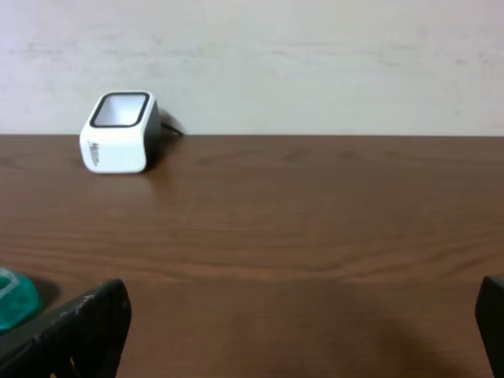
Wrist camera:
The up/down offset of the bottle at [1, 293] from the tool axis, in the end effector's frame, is 10.8 cm down.
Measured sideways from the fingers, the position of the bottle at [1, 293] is 22.6 cm to the left.
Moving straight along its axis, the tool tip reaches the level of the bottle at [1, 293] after 12.6 cm.
